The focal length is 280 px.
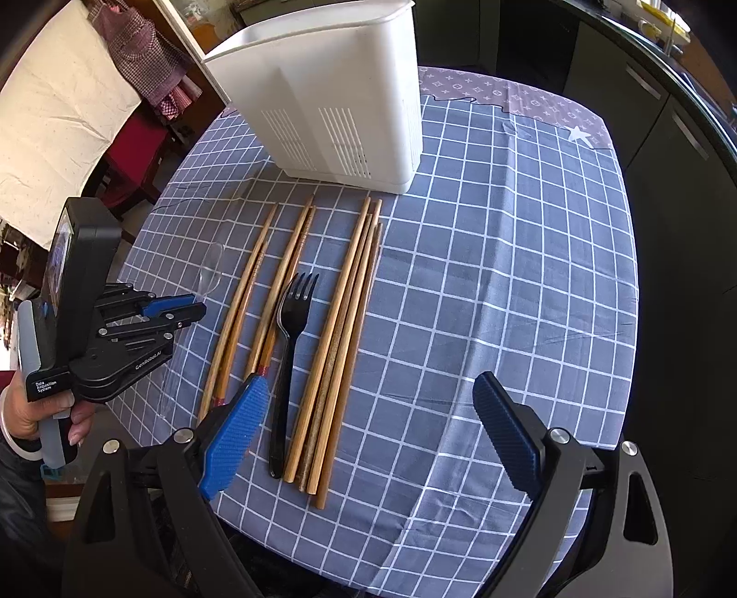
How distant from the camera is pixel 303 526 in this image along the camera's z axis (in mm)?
169

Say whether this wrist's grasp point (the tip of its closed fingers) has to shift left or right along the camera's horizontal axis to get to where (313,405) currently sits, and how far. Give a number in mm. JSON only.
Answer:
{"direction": "left", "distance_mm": 39}

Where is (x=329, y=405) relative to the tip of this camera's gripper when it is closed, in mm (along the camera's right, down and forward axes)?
(-27, 35, 60)

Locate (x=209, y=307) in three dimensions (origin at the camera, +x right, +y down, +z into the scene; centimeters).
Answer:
(-14.9, 0.4, 24.1)

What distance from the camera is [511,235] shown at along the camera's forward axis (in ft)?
0.67

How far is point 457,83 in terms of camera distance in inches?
10.63

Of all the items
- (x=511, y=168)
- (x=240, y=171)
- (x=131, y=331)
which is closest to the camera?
(x=131, y=331)

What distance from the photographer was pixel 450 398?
0.18 m

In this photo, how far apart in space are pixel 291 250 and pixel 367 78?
0.15m

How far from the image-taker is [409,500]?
16.4 centimetres

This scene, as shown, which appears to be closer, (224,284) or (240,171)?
(224,284)

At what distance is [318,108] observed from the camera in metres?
0.15

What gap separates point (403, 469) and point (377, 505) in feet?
0.12

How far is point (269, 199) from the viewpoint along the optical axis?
0.861 ft

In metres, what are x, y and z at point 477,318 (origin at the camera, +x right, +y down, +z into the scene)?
(0.079, 0.011, 0.191)

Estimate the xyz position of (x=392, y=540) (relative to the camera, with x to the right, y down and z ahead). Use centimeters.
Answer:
(1.9, 17.5, 15.5)

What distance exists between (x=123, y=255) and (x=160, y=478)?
2064 millimetres

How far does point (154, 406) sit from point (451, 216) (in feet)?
1.13

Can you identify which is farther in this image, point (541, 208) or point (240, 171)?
point (240, 171)

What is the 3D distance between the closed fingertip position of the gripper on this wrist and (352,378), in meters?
0.07

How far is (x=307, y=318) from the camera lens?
0.22 metres

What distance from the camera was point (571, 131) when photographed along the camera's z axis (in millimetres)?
221

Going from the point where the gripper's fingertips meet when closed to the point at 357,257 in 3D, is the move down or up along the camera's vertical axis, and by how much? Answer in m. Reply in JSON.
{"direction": "up", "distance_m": 0.072}

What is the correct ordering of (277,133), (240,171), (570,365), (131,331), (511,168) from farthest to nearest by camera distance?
(240,171) → (511,168) → (277,133) → (570,365) → (131,331)

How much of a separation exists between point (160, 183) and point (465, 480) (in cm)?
217.8

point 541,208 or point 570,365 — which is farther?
point 541,208

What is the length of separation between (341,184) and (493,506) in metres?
0.30
